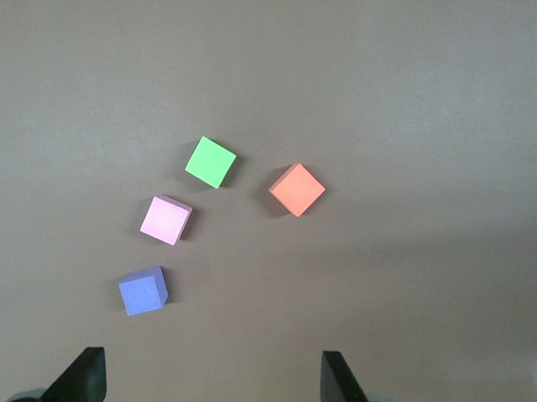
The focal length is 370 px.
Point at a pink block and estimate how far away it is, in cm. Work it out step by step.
Location: (168, 215)
Endpoints: (157, 239), (174, 200)
Span in pixels = √((174 − 157)² + (239 − 200)²) = 43 px
True span ≈ 6.8 cm
Depth = focal length × true span / span in pixels = 370 × 6.8 / 43 = 58.5 cm
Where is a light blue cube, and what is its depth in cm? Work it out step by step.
Location: (144, 292)
Endpoints: (122, 296), (164, 286)
Span in pixels = √((164 − 122)² + (296 − 286)²) = 43 px
True span ≈ 7.3 cm
Depth = focal length × true span / span in pixels = 370 × 7.3 / 43 = 62.8 cm
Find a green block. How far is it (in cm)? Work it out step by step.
Location: (209, 165)
Endpoints: (193, 153), (227, 172)
Span in pixels = √((227 − 193)² + (172 − 153)²) = 39 px
True span ≈ 6.0 cm
Depth = focal length × true span / span in pixels = 370 × 6.0 / 39 = 56.9 cm
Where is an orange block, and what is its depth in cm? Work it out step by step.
Location: (297, 189)
Endpoints: (282, 175), (311, 204)
Span in pixels = √((311 − 282)² + (204 − 175)²) = 41 px
True span ≈ 6.5 cm
Depth = focal length × true span / span in pixels = 370 × 6.5 / 41 = 58.7 cm
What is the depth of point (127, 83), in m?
0.610
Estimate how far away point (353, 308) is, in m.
0.685
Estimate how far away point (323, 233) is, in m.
0.659
